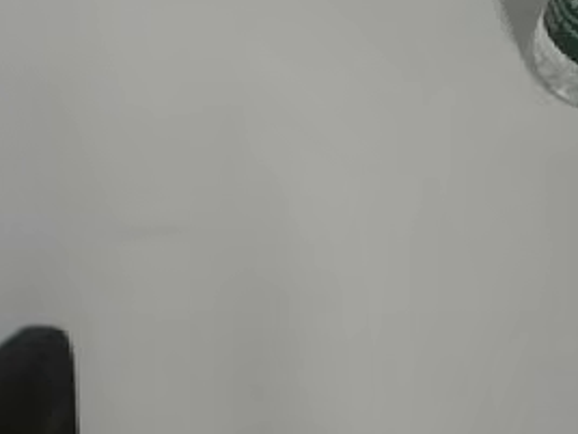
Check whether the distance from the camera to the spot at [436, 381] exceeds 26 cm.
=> yes
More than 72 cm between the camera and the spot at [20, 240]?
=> no
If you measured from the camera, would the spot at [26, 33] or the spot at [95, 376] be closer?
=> the spot at [95, 376]
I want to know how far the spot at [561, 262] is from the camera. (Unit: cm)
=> about 40.7 cm
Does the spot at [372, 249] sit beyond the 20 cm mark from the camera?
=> yes
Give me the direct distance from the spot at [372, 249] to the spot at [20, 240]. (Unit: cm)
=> about 12.7 cm
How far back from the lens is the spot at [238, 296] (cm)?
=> about 39.0 cm
